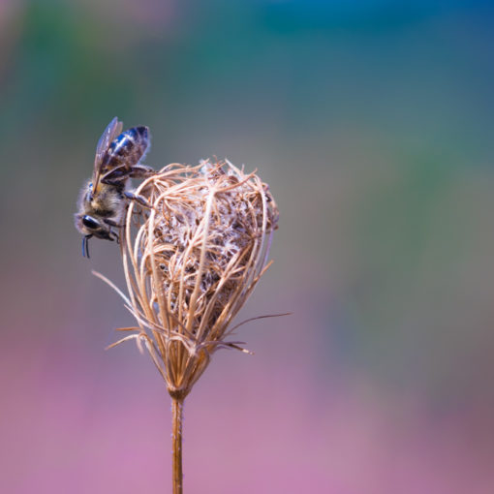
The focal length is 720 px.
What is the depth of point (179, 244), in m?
0.075
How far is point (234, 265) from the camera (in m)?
0.074
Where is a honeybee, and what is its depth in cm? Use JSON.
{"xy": [111, 182], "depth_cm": 8.2}
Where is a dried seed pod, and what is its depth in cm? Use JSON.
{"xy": [195, 262], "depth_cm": 7.4}
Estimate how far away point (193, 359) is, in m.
0.073
